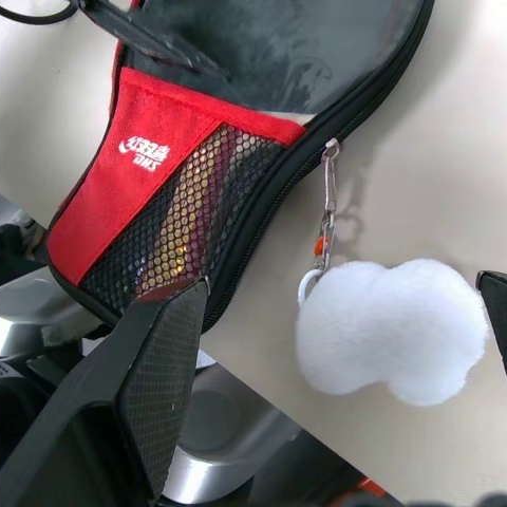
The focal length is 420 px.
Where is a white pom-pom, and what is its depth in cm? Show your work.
Position in the image: (405, 326)
Endpoints: (392, 269), (392, 392)
Size in the image = 392 - 269 = 123 px
Real size ≈ 5.0 cm
Depth = focal length * real size / size in the image = 420 * 5.0 / 123 = 17.1 cm
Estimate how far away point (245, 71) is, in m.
0.22
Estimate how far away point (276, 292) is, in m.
0.21
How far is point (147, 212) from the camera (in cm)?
20.6
